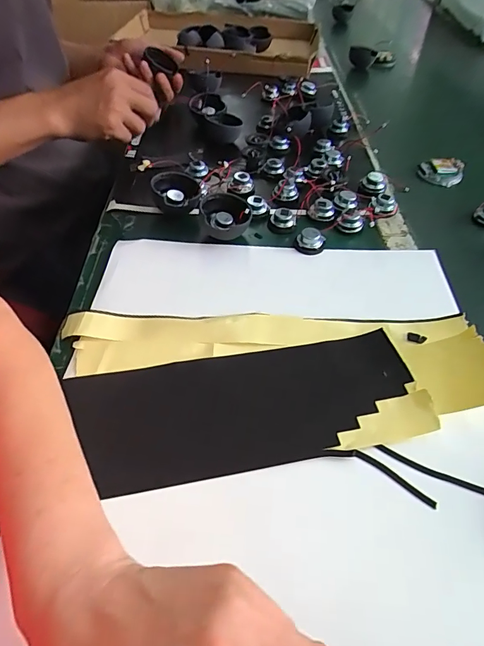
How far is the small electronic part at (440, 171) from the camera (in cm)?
63.0
